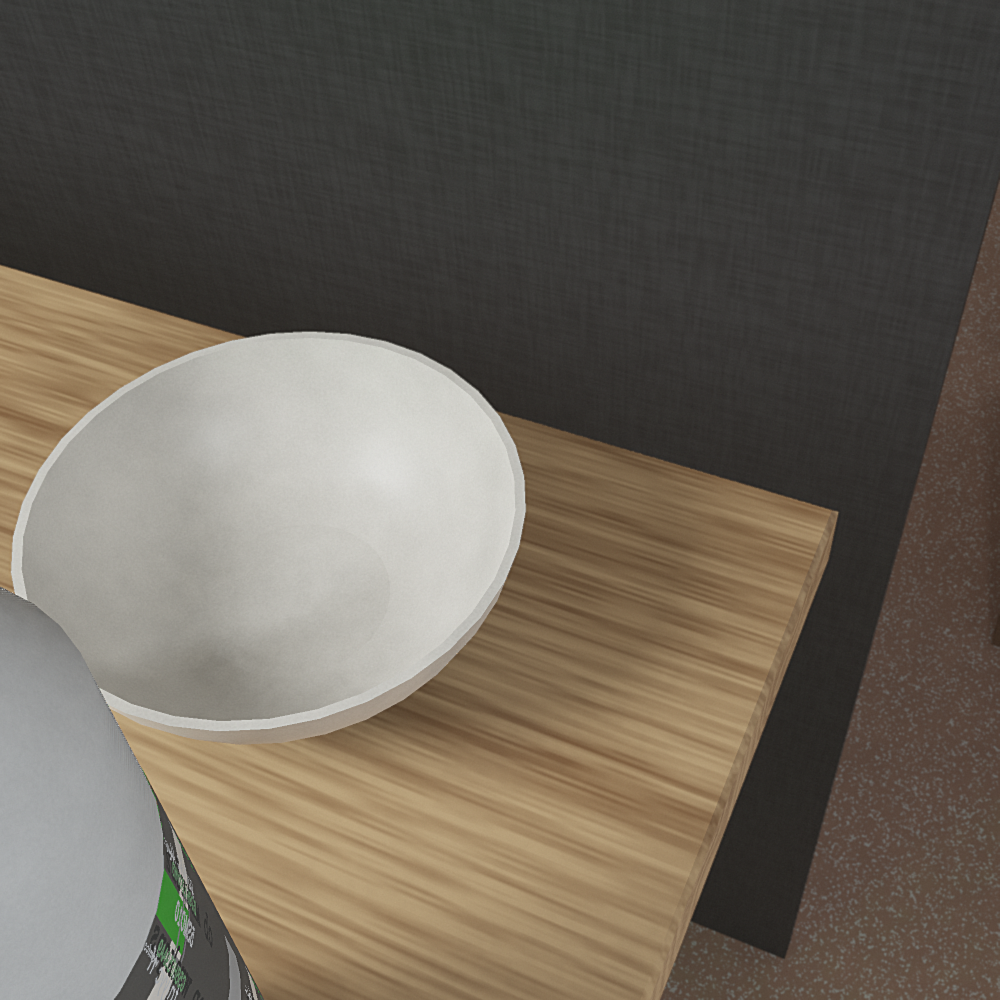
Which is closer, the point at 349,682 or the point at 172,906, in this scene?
the point at 172,906

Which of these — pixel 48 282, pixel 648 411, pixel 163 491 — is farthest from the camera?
pixel 648 411

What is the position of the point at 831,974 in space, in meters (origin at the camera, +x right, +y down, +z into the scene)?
(0.316, 0.452, 1.278)

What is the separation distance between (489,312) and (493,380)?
58 mm

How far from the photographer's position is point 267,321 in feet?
2.976

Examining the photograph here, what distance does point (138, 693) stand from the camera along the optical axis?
1.284ft

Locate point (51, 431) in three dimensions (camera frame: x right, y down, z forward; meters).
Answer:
(-0.165, -0.025, 0.494)

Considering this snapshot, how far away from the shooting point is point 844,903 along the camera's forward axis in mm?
1322

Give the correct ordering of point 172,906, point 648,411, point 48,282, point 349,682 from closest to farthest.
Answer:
point 172,906 < point 349,682 < point 48,282 < point 648,411

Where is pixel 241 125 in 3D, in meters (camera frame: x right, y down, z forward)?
(-0.150, -0.218, 0.781)

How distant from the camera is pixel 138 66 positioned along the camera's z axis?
78.2 cm

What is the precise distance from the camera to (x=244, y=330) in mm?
926

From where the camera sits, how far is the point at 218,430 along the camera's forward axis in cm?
45.5

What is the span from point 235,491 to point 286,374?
0.043 meters

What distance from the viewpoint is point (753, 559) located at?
438 mm

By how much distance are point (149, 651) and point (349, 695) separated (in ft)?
0.215

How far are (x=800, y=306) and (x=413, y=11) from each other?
0.812ft

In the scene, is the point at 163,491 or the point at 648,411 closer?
the point at 163,491

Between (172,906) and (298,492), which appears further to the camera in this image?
(298,492)

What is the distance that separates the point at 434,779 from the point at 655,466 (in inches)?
5.50

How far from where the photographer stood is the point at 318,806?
0.389 metres

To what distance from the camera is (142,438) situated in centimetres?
44.2

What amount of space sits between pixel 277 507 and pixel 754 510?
16.2cm
